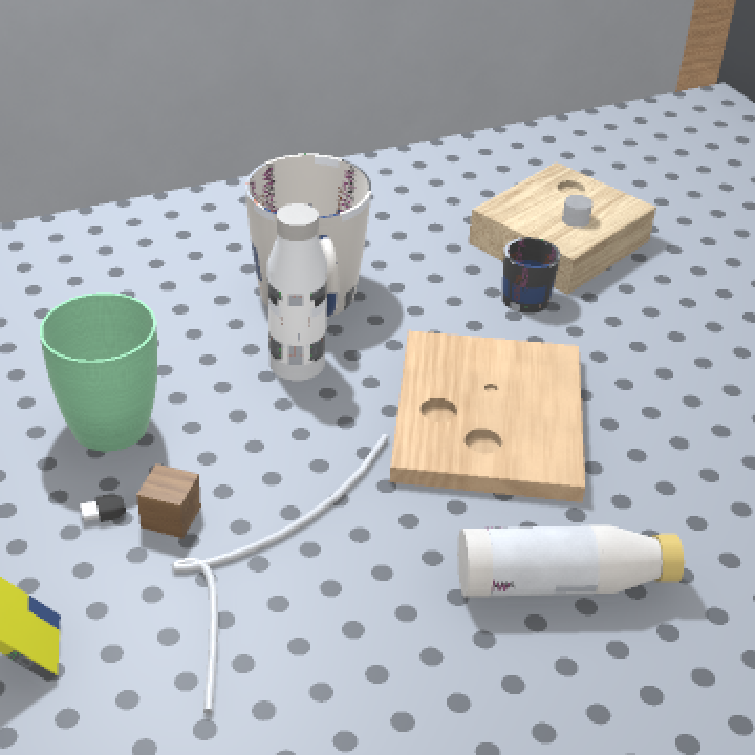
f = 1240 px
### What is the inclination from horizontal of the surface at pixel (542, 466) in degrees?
roughly 0°

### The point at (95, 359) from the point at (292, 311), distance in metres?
roughly 0.149 metres

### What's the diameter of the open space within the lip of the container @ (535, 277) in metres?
roughly 0.039 metres

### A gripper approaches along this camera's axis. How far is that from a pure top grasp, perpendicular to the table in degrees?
roughly 51°

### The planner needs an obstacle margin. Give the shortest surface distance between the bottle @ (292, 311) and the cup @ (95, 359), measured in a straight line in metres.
roughly 0.095 metres

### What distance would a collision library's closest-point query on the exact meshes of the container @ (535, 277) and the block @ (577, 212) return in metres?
roughly 0.009 metres

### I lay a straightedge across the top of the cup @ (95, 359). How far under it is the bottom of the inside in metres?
roughly 0.089 metres

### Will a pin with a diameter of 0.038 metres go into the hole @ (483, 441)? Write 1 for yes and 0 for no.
0

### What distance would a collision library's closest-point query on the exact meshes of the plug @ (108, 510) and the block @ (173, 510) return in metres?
roughly 0.014 metres

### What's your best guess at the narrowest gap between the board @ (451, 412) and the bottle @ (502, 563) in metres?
roughly 0.051 metres

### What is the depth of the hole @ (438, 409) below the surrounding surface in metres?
roughly 0.008 metres

